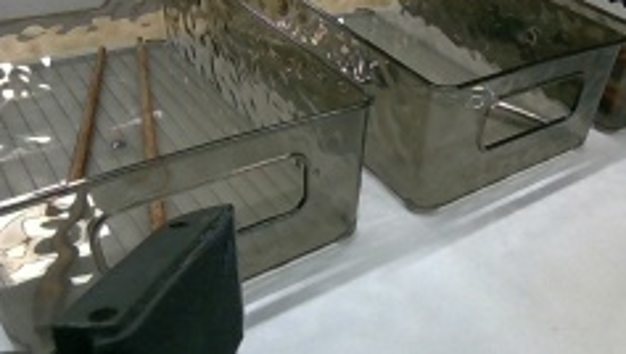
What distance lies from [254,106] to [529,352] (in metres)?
0.207

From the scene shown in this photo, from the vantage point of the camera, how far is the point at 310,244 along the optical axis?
0.270 m

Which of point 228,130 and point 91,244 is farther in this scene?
point 228,130

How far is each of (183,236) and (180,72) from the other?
1.135ft

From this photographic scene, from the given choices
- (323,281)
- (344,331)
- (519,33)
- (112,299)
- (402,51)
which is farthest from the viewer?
(402,51)

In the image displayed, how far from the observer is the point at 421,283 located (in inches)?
10.29

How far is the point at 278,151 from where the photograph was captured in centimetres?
23.0

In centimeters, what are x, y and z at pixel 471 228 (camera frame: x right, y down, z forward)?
(8.4, 2.7, 29.3)

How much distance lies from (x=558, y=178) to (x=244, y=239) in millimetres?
198

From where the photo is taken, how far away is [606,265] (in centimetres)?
27.1

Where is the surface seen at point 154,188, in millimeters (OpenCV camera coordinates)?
(-53, 4, 210)

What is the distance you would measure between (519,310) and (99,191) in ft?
0.582

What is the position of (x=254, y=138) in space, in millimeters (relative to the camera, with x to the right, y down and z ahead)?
(-20, -14, 220)

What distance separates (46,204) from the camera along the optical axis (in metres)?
0.192

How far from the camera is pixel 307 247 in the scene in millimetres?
271

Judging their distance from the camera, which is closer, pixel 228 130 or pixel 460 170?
pixel 460 170

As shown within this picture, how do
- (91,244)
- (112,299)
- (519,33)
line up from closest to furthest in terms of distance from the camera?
(112,299) → (91,244) → (519,33)

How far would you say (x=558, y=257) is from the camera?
276 millimetres

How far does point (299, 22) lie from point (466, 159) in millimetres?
127

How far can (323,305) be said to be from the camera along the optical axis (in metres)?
0.251

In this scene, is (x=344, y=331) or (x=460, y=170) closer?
(x=344, y=331)

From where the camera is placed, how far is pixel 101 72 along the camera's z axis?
0.410 m

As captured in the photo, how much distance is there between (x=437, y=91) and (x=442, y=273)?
0.086 meters
